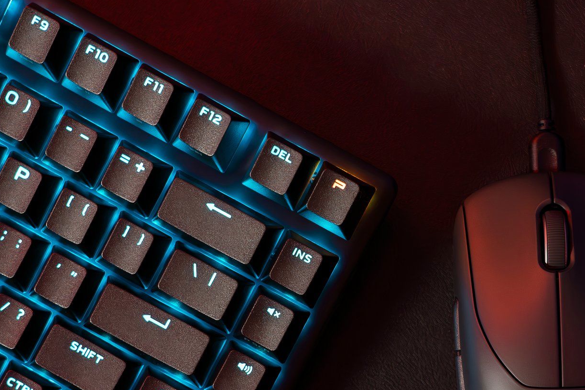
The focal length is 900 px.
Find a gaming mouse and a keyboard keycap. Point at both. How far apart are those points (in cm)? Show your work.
Gaming mouse: at (554, 367), depth: about 26.5 cm
Keyboard keycap: at (149, 329), depth: about 27.9 cm
Gap in the image plane: about 12.3 cm
Depth gap = 27.9 - 26.5 = 1.4 cm
Total distance = sqrt(gap in the image plane^2 + depth gap^2) = sqrt(12.3^2 + 1.4^2) = 12.4 cm
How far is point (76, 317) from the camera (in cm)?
28.2
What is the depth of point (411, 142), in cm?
30.9
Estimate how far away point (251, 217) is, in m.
0.28
